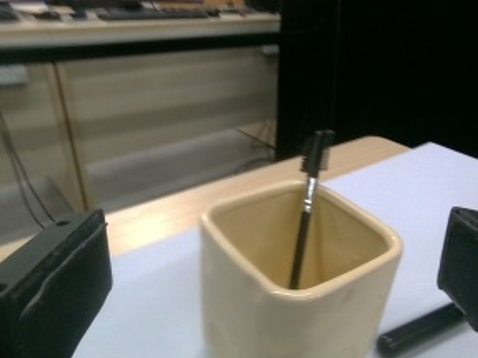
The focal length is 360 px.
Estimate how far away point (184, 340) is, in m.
0.245
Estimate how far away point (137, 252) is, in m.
0.321
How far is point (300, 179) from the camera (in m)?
0.496
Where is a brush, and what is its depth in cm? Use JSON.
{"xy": [315, 152], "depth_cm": 20.1}
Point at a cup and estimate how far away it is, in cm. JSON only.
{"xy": [288, 337], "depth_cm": 14.9}
